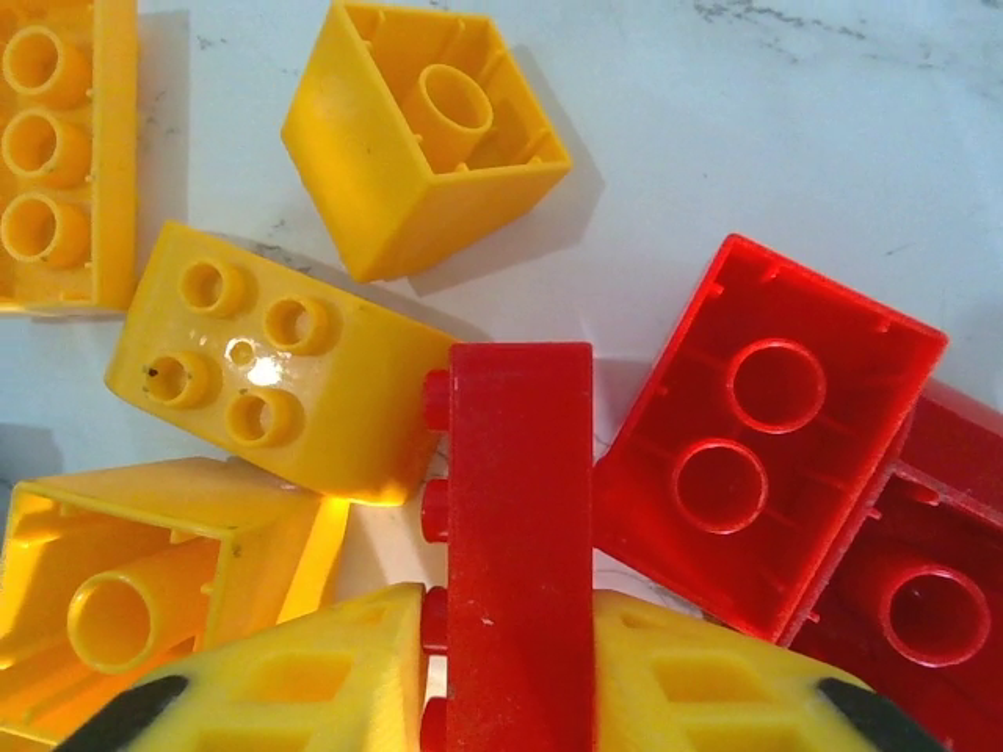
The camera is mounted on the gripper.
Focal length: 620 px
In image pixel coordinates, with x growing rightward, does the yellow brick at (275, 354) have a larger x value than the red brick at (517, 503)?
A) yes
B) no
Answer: B) no
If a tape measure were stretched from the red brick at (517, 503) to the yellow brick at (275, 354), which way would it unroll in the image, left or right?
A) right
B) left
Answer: B) left
